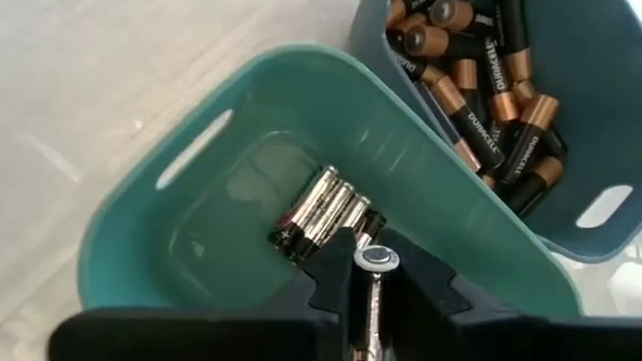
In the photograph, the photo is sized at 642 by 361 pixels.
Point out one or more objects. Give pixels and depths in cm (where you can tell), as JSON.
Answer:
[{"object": "green tray", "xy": [180, 180]}, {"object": "grey-blue tray", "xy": [587, 126], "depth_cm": 18.4}]

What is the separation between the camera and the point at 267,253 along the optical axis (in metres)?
0.142

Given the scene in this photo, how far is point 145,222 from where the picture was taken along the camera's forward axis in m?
0.105

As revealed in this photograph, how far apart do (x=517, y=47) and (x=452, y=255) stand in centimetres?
11.4

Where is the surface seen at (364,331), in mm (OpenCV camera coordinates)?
(9, 32, 74)

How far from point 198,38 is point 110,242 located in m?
0.104

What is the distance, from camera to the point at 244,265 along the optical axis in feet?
0.449

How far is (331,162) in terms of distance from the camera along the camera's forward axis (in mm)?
154

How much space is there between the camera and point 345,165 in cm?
15.2

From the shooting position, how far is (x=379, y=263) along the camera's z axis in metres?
0.080

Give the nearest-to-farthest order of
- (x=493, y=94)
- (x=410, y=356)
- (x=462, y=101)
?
1. (x=410, y=356)
2. (x=462, y=101)
3. (x=493, y=94)

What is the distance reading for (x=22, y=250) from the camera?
127 millimetres

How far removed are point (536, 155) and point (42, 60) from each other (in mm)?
234

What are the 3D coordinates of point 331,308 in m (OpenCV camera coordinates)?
(0.002, 0.022, 0.060)

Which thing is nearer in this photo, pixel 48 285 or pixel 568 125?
pixel 48 285

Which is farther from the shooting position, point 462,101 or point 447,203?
point 462,101

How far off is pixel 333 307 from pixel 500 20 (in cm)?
18.1

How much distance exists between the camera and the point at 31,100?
134mm
